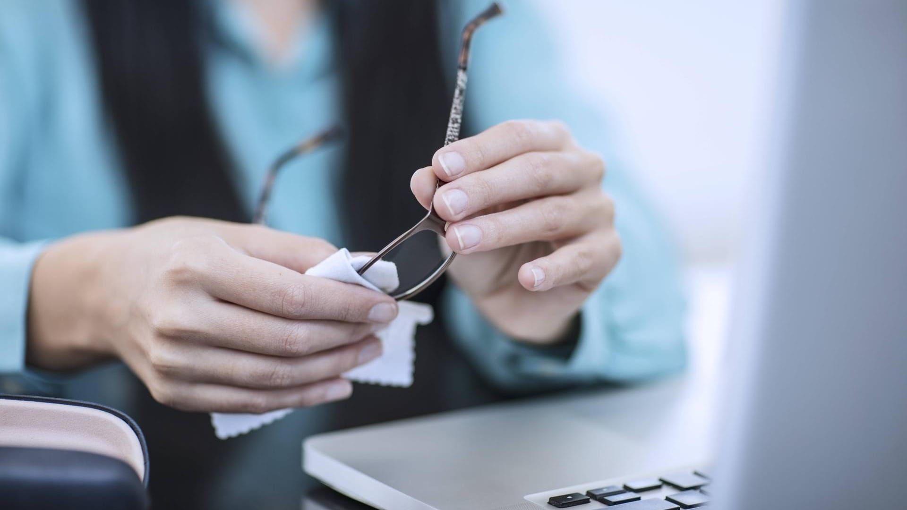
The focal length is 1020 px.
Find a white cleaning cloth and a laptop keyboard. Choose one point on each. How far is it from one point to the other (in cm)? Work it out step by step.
White cleaning cloth: at (389, 338), depth ≈ 47.5 cm
Laptop keyboard: at (643, 493), depth ≈ 41.9 cm
Gap in the image plane ≈ 12.3 cm
Depth gap = 47.5 - 41.9 = 5.6 cm
Distance = sqrt(gap in the image plane^2 + depth gap^2) = sqrt(12.3^2 + 5.6^2) = 13.5 cm
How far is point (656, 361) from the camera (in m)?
0.65
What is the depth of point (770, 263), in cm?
29.5
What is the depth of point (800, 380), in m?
0.30
